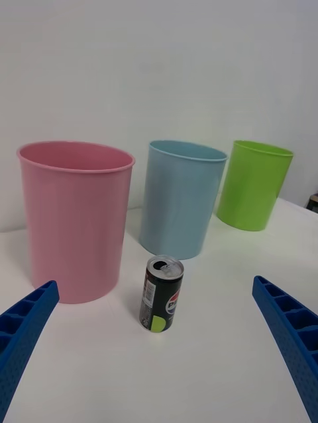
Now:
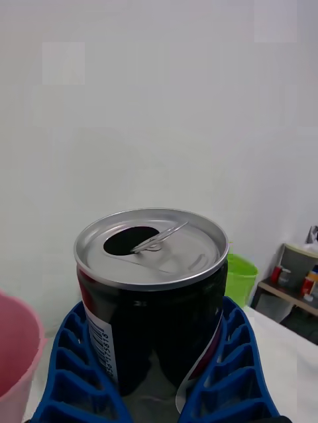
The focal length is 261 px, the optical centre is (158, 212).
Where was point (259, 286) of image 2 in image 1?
[311, 199]
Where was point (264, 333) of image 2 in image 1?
[303, 220]
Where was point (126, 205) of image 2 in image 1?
[178, 107]
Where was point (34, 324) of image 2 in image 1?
[127, 159]
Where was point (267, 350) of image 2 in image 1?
[303, 229]
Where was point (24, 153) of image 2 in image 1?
[101, 63]
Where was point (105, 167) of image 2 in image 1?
[159, 73]
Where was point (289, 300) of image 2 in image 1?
out of view
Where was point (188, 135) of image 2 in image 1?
[231, 38]
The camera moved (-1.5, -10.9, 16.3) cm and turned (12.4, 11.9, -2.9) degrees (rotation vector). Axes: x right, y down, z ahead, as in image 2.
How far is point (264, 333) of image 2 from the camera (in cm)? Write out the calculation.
In image 1: (303, 220)
Lens distortion: small
With the camera's turn undone = (303, 220) rotated by (-12.4, -11.9, 2.9) degrees = (240, 280)
Shift in y = 280 - 333 = -53 px
Pixels from centre = 280 - 212 = 68 px
Depth = (focal length * move down - pixels from centre * move ahead) / shift = (261 * (-10.9) - 68 * 16.3) / (-53) = (-2844.9 - 1108.4) / (-53) = -3953.3 / (-53) = 74.6 cm
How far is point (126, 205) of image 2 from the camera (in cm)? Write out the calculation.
In image 1: (178, 107)
Lens distortion: small
With the camera's turn undone = (178, 107) rotated by (-12.4, -11.9, 2.9) degrees = (127, 168)
Shift in y = 168 - 205 = -37 px
Pixels from centre = 168 - 212 = -44 px
Depth = (focal length * move down - pixels from centre * move ahead) / shift = (261 * (-10.9) - (-44) * 16.3) / (-37) = (-2844.9 - (-717.2)) / (-37) = -2127.7 / (-37) = 57.5 cm
